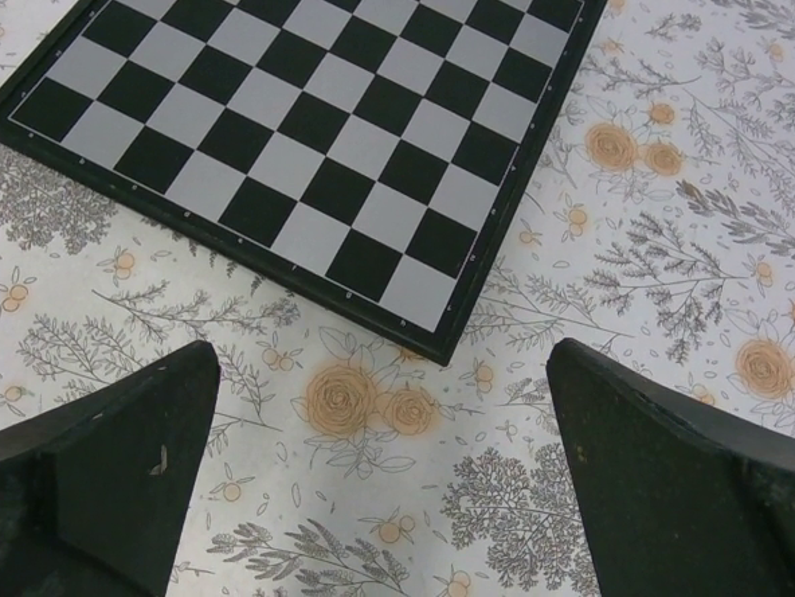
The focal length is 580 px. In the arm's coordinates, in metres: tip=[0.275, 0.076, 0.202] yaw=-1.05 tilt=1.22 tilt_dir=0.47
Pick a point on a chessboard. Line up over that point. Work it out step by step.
Chessboard: at (302, 98)
Spot straight below the gripper: (345, 428)
Error right in the image ≈ -0.033 m
Error up in the image ≈ 0.206 m
Image right, in the arm's axes = (cos(yaw), sin(yaw)) = (cos(-1.05), sin(-1.05)) = (0.498, -0.867)
Image up, in the arm's axes = (-sin(yaw), cos(yaw)) = (0.867, 0.498)
Move = error right × image right + error up × image up = -0.033 × (0.498, -0.867) + 0.206 × (0.867, 0.498) = (0.162, 0.131) m
New position = tip + move = (0.275, 0.076) + (0.162, 0.131) = (0.437, 0.207) m
Distance to move = √(0.162² + 0.131²) = 0.208 m
Lined up already (within 0.02 m)? 0.208 ≥ 0.02, so no
